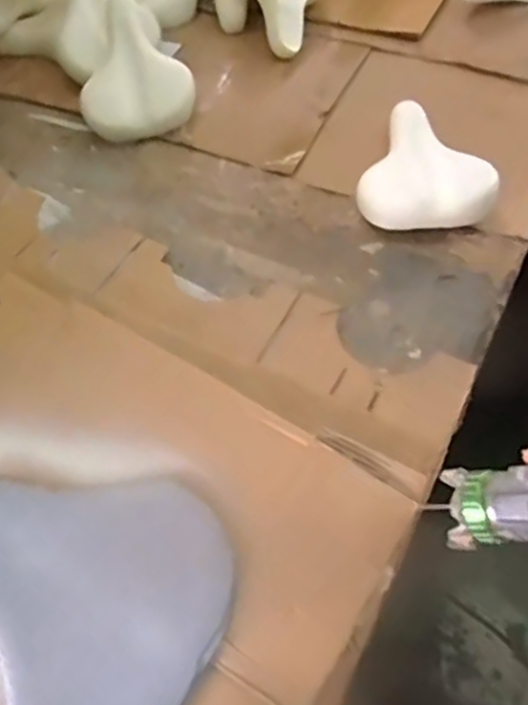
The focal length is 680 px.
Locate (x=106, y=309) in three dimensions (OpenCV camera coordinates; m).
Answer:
(-0.205, -0.055, 0.863)

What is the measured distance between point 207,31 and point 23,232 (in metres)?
0.62

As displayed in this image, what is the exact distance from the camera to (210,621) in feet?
2.19

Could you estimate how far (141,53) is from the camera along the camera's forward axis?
1132 millimetres

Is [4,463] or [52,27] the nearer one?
[4,463]

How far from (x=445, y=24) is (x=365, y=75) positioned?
17.1cm

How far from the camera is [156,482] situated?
0.72 m

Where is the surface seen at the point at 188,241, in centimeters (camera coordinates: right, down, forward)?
(-11.2, -16.5, 98.8)

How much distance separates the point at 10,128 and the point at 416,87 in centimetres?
73.3

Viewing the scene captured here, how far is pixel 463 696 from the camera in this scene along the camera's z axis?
1.35 m

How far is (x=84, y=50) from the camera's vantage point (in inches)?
47.47

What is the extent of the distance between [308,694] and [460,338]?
45.3cm

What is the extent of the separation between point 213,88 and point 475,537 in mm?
1094

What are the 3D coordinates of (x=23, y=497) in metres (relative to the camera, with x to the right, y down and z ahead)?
(-0.267, 0.161, 0.741)

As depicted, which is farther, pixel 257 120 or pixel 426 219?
pixel 257 120

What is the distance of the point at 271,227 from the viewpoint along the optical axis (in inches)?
39.68

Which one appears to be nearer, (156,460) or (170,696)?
(170,696)

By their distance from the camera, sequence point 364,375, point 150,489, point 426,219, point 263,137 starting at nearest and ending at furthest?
point 150,489 < point 364,375 < point 426,219 < point 263,137

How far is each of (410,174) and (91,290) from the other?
19.13 inches

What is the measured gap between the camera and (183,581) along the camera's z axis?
68.1 centimetres

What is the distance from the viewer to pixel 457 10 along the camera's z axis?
127.3 centimetres

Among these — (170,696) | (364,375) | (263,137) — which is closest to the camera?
(170,696)

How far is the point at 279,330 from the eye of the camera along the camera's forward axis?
866mm
